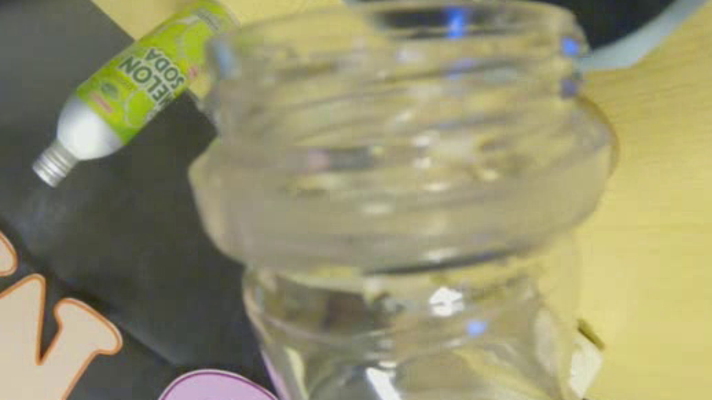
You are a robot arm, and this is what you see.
- Does the point at column 63, row 260 fall at a range of less than 300 mm from the camera?
- Nope
- the point at column 638, row 382 further than 190 mm from cam
- Yep
- Give me the range from the camera to the point at column 176, row 204. A rough figure will do. Reply in plain English.
- Around 651 mm.
- Measured from the camera, is the point at column 630, row 118 farther than the point at column 682, row 47?
- Yep
- Taking depth into account, what's the distance between the point at column 682, row 47 and the point at column 226, row 359? A rough figure will do. Reply in plain English.
- Estimated: 713 mm.
